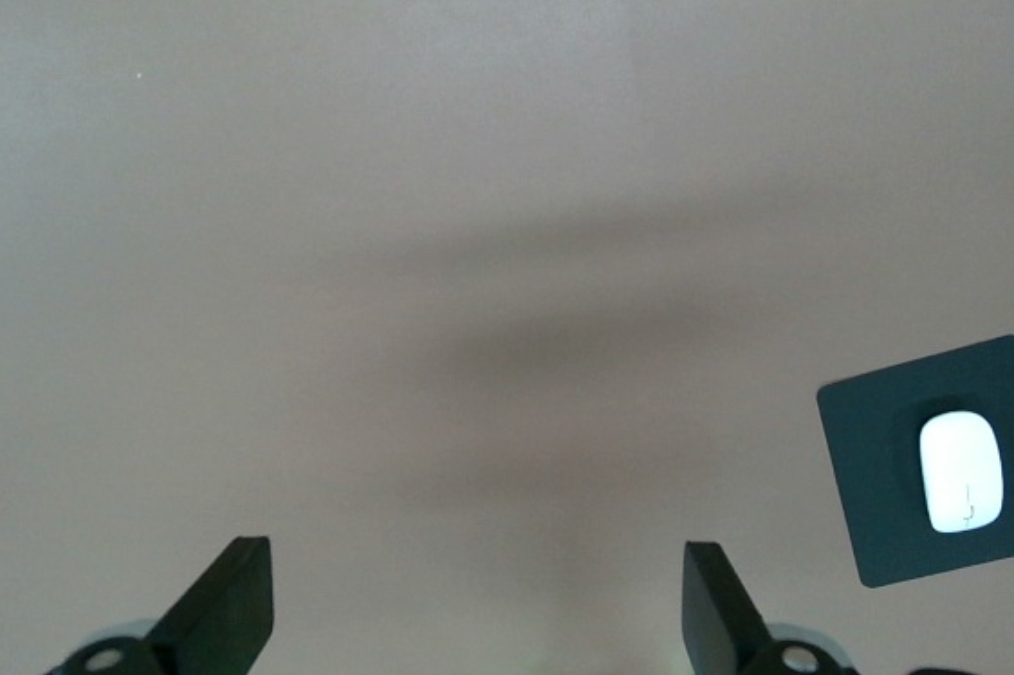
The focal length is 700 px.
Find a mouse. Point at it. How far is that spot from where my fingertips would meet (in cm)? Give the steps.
Where the fingertips would meet: at (479, 555), depth ~ 16.4 cm
Mouse: at (958, 473), depth ~ 56.7 cm
Ahead = object depth - fingertip depth = 56.7 - 16.4 = 40.3 cm
Right of the fingertips ~ 36.7 cm
Down from the fingertips ~ 8.7 cm
Total distance = sqrt(ahead**2 + right**2 + down**2) = sqrt(40.3**2 + 36.7**2 + 8.7**2) = 55.2 cm
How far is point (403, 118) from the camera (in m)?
0.528
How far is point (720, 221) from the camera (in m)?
0.534
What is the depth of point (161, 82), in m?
0.531
